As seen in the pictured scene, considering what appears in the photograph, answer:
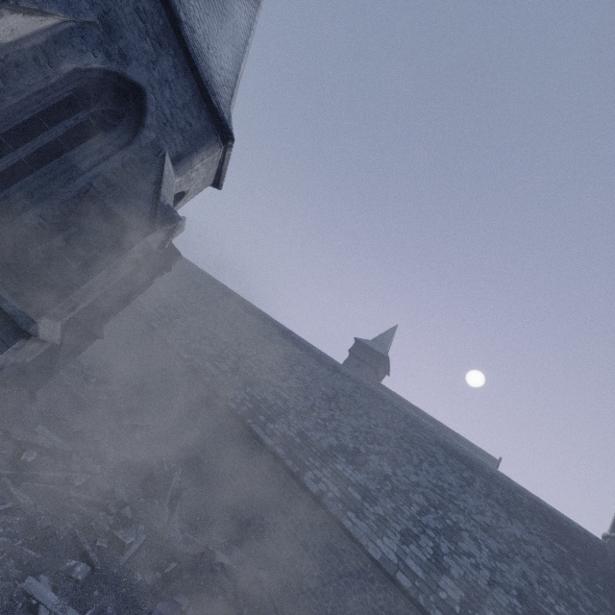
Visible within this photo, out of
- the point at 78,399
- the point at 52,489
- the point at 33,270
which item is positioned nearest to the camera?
the point at 33,270

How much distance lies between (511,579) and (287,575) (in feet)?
24.1

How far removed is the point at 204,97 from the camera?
20.5ft

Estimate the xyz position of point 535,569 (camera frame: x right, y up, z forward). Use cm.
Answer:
(795, -912, 1071)

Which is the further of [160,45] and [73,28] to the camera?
[160,45]

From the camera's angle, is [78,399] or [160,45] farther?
[78,399]

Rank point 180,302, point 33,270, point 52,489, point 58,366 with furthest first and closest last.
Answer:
1. point 180,302
2. point 58,366
3. point 52,489
4. point 33,270

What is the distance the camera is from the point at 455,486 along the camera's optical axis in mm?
13234

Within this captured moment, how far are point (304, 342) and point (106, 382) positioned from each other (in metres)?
12.8

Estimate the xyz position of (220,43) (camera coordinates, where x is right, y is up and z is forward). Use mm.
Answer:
(-1895, 5747, 6699)

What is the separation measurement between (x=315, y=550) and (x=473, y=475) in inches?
342

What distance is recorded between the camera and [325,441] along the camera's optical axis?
13.3 meters

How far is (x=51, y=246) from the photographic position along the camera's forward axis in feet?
17.9

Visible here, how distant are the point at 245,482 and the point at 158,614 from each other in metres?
7.04

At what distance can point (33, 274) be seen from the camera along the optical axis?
5258 mm

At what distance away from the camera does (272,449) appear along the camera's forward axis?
12008mm

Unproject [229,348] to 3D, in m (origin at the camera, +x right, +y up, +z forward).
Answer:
(-4.62, -2.41, 18.16)

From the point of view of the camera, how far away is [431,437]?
1623cm

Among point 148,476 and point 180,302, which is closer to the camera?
point 148,476

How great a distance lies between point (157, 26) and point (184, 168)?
7.57 feet

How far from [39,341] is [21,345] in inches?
10.5

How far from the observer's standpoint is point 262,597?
7250 millimetres

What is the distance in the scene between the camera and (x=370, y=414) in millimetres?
16406
